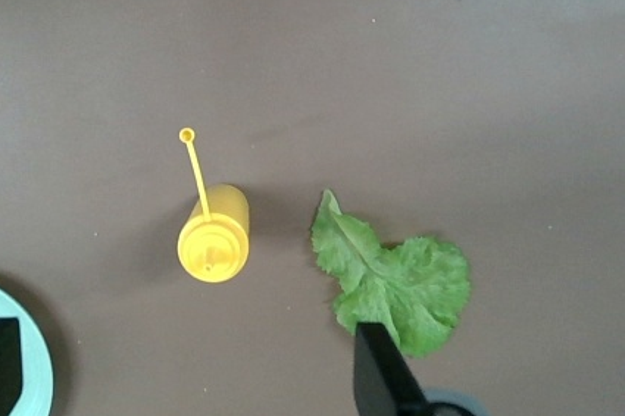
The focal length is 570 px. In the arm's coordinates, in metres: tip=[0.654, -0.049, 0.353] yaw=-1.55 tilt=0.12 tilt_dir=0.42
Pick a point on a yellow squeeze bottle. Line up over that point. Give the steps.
Yellow squeeze bottle: at (215, 240)
Spot straight below the gripper: (227, 213)
Gap right in the picture: about -0.006 m
Gap up in the picture: about -0.014 m
Picture right, in the arm's axes = (cos(yaw), sin(yaw)) = (cos(-1.55), sin(-1.55)) = (0.021, -1.000)
Picture up, in the arm's axes = (-sin(yaw), cos(yaw)) = (1.000, 0.021)
Move = gap right * picture right + gap up * picture up = -0.006 * (0.021, -1.000) + (-0.014) * (1.000, 0.021) = (-0.014, 0.006) m
Goal = tip + move = (0.654, -0.049) + (-0.014, 0.006) = (0.640, -0.043) m
Length of the move = sqrt((-0.014)^2 + 0.006^2) = 0.015 m
Lined up to begin with (within 0.02 m)? 0.015 < 0.02, so yes
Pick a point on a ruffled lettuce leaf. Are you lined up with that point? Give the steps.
Ruffled lettuce leaf: at (394, 284)
Spot straight below the gripper: (227, 213)
Gap right in the picture: about 0.142 m
Gap up in the picture: about -0.083 m
Picture right, in the arm's axes = (cos(yaw), sin(yaw)) = (cos(-1.55), sin(-1.55)) = (0.021, -1.000)
Picture up, in the arm's axes = (-sin(yaw), cos(yaw)) = (1.000, 0.021)
Move = gap right * picture right + gap up * picture up = 0.142 * (0.021, -1.000) + (-0.083) * (1.000, 0.021) = (-0.080, -0.144) m
Goal = tip + move = (0.654, -0.049) + (-0.080, -0.144) = (0.574, -0.193) m
Length of the move = sqrt((-0.080)^2 + (-0.144)^2) = 0.165 m
Lined up (within 0.02 m)? 0.165 >= 0.02, so no
